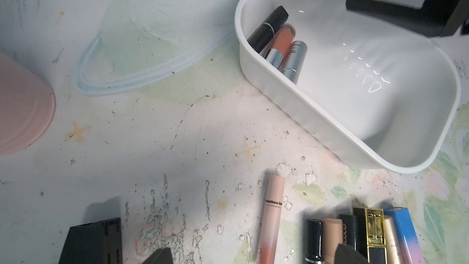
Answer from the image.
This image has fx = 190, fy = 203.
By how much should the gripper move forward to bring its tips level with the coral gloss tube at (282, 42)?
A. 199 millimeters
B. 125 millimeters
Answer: A
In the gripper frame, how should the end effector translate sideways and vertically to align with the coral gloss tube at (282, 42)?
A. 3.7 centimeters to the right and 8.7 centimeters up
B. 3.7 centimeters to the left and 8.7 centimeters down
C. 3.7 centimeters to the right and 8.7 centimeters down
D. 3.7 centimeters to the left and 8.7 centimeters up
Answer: A
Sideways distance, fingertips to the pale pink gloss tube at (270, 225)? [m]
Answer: 0.019 meters to the right
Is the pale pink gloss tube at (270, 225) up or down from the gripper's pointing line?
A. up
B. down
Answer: B
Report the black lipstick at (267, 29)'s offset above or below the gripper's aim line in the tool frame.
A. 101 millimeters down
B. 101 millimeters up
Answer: B
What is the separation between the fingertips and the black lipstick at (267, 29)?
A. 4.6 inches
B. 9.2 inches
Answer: B
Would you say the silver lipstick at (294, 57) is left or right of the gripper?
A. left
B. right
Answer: B
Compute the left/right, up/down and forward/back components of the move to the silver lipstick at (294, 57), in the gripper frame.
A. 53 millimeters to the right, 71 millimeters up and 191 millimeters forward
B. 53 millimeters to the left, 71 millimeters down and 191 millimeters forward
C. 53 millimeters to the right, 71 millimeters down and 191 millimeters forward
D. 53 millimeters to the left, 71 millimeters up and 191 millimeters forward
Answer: A
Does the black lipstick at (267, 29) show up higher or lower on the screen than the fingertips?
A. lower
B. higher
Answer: B
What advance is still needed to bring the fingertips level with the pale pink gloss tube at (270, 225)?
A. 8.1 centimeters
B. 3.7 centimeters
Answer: A
